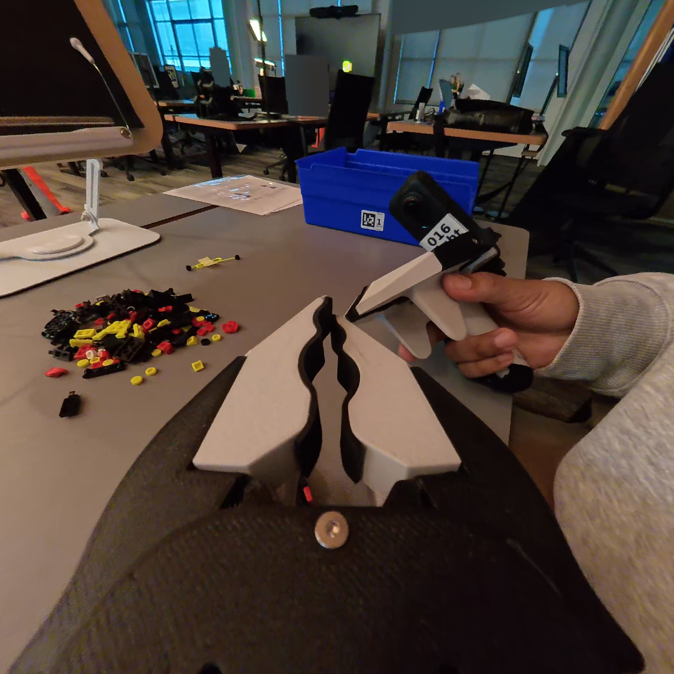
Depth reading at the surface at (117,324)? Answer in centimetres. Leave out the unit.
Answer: 27
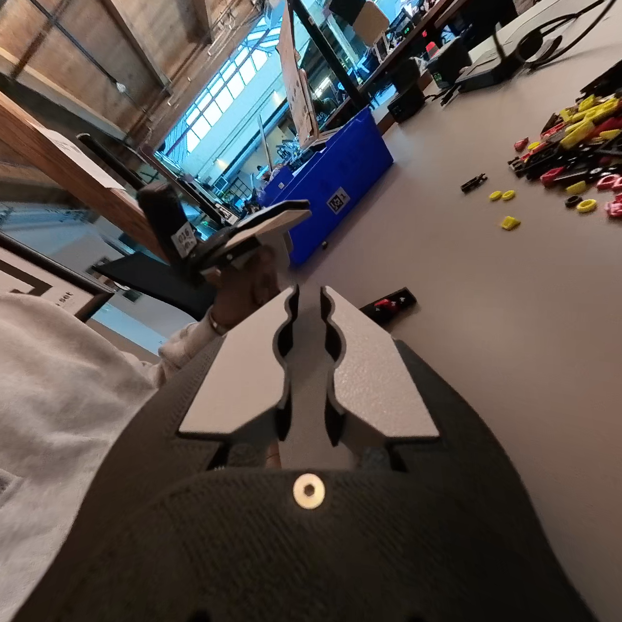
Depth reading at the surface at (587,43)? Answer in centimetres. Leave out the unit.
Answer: 27
